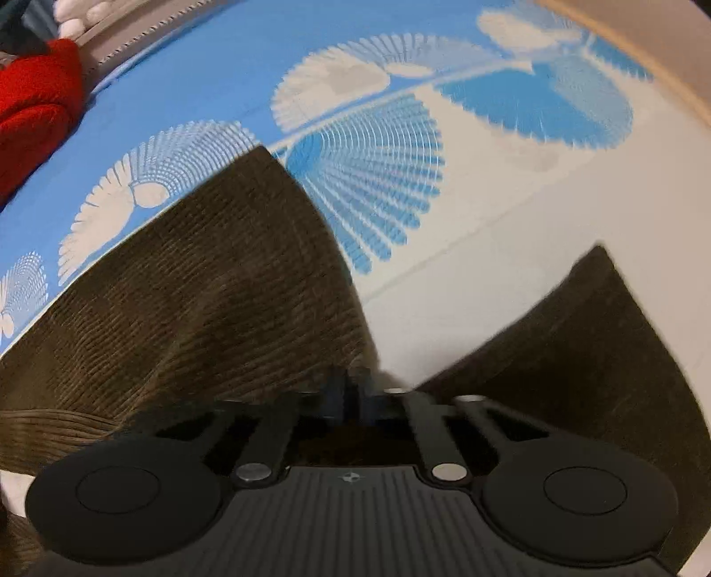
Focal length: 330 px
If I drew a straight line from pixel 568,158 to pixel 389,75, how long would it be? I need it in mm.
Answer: approximately 193 millimeters
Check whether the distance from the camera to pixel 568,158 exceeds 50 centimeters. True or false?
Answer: false
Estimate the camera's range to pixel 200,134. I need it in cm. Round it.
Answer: approximately 29 centimeters
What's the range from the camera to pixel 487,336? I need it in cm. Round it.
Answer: approximately 18 centimeters
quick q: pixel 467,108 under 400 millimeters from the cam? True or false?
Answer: true
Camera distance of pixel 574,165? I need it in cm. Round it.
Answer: approximately 21 centimeters
